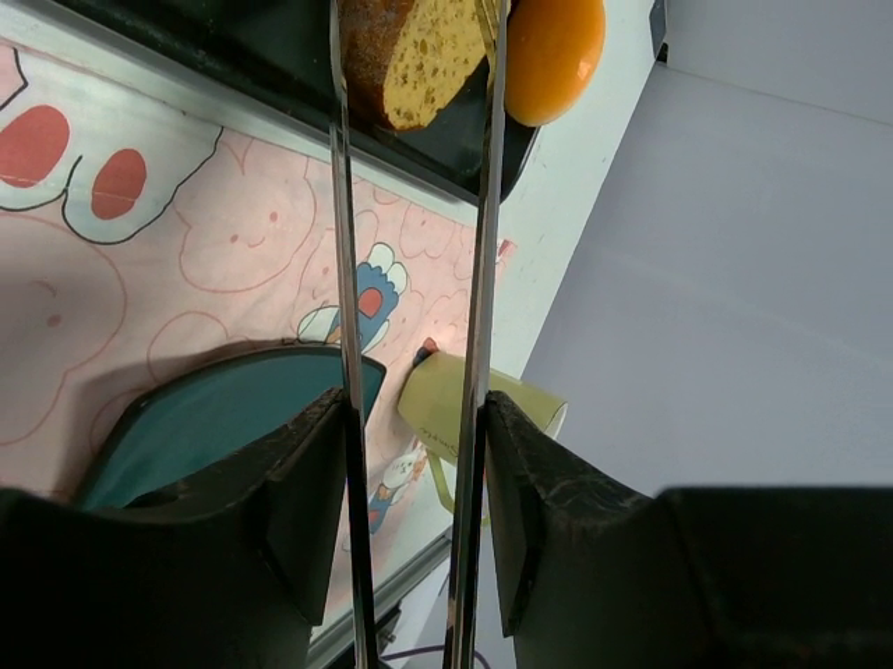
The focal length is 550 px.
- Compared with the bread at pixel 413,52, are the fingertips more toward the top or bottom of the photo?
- bottom
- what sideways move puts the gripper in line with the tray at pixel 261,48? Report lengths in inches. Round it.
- 2 inches left
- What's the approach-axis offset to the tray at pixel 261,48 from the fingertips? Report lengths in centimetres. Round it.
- around 11 centimetres
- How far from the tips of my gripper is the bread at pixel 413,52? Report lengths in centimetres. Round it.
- around 15 centimetres
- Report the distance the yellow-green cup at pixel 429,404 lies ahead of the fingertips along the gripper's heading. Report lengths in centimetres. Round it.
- around 14 centimetres
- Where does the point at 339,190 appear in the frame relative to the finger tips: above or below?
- above
